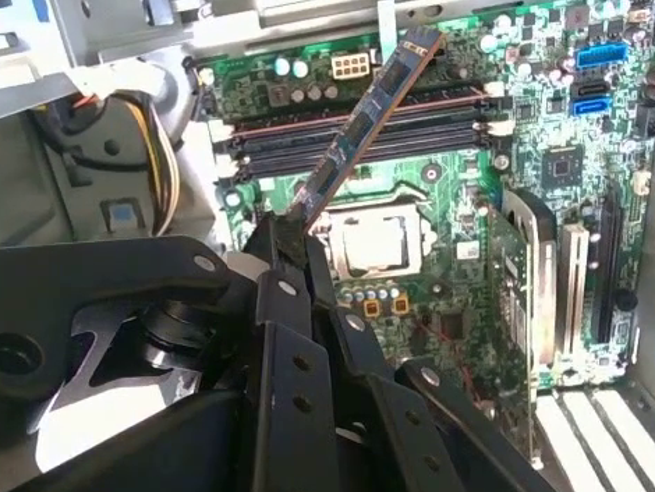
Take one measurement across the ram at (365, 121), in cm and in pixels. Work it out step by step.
Physical size: about 6.4 cm
Endpoints: (297, 219), (430, 28)
Apparent size = sqrt((430 - 297)^2 + (219 - 28)^2) = 233 px
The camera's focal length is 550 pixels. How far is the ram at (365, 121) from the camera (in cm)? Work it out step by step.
Depth = focal length * physical size / apparent size = 550 * 6.4 / 233 = 15.1 cm
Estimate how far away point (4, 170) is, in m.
0.301
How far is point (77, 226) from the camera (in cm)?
36.8
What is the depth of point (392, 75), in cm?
15.3
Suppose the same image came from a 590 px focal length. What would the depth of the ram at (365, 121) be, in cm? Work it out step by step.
Depth = focal length * physical size / apparent size = 590 * 6.4 / 233 = 16.2 cm
